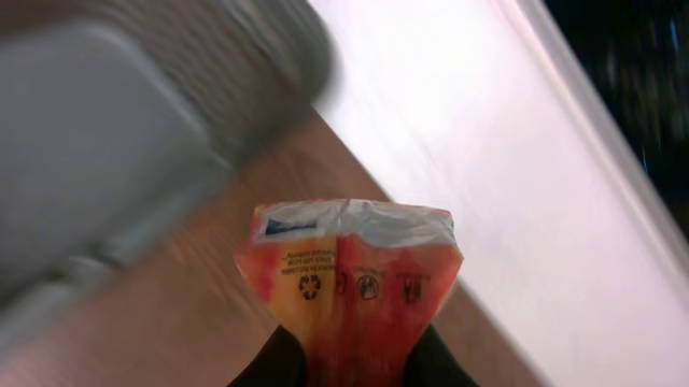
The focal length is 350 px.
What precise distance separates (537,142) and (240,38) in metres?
0.478

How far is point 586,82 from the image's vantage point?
43.5 cm

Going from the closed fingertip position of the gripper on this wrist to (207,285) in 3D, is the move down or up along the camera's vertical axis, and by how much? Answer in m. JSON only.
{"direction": "down", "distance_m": 0.090}

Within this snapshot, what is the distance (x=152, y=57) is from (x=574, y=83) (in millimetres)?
548

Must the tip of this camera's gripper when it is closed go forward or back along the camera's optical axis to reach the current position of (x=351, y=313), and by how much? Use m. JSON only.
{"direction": "back", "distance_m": 0.027}

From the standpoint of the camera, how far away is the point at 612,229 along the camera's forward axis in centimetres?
49.9

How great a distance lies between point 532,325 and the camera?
74.5 centimetres

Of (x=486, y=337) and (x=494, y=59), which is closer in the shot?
(x=494, y=59)

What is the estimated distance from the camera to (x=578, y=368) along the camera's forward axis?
0.766 m

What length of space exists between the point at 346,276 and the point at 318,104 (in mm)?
583

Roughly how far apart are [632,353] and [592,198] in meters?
0.381

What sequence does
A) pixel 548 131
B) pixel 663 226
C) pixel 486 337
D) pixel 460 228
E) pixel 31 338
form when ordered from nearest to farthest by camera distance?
pixel 31 338 < pixel 548 131 < pixel 663 226 < pixel 460 228 < pixel 486 337

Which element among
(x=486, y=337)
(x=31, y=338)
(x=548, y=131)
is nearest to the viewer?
(x=31, y=338)

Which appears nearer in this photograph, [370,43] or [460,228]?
[370,43]

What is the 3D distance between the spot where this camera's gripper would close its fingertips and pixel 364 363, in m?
0.029

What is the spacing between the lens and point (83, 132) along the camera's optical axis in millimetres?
404

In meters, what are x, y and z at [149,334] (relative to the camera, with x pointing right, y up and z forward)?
(-0.240, -0.171, 0.420)

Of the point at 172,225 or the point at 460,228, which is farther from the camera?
the point at 460,228

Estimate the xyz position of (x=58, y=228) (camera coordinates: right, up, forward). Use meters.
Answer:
(-0.308, -0.037, 0.369)

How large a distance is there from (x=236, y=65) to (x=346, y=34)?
0.187 meters

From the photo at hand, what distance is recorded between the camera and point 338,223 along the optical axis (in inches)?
3.20

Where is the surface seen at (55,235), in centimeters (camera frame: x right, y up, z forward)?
(-30.9, -4.4, 36.6)

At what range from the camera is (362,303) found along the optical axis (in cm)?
6.9

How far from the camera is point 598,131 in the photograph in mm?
450

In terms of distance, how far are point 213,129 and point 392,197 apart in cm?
35.1

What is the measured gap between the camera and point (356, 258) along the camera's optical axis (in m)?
0.072

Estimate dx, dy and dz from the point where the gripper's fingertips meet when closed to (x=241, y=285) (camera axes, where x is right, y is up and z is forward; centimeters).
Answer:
(-15.0, -9.7, 40.4)
